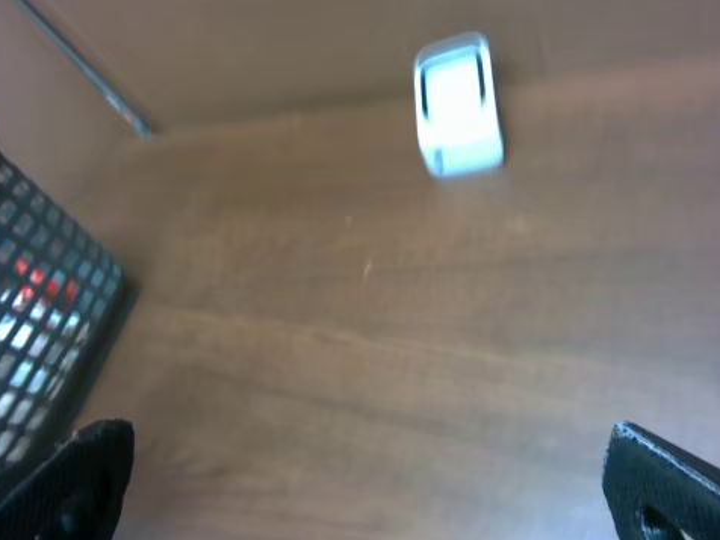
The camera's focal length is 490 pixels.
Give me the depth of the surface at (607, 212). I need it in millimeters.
470 mm
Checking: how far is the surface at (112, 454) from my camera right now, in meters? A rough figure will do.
0.09 m
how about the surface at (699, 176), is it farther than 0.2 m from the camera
yep
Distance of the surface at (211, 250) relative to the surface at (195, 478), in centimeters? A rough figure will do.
32 cm
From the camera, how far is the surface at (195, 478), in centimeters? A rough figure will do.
50 cm
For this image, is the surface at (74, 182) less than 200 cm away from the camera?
yep
